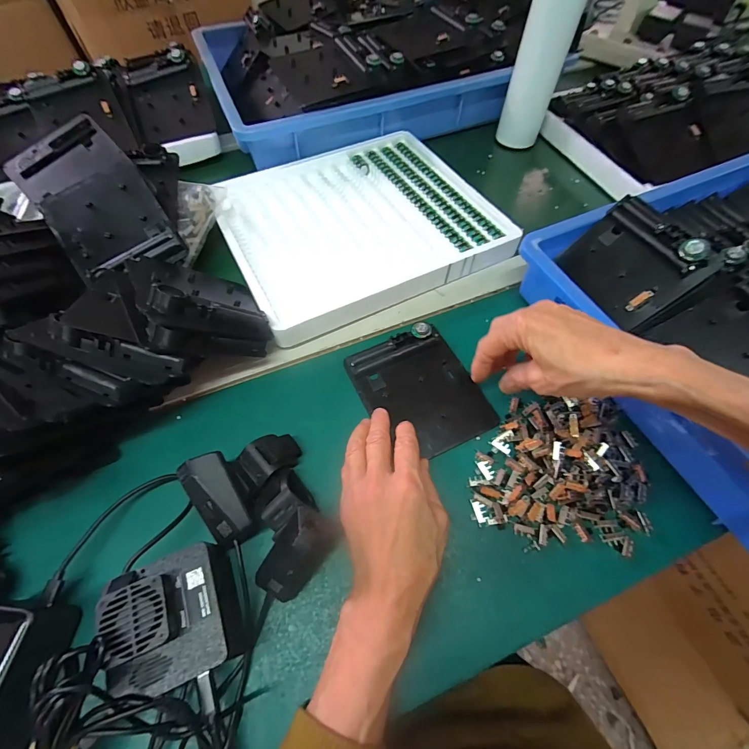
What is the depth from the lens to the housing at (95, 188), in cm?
41.6
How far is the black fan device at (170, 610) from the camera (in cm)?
25.3
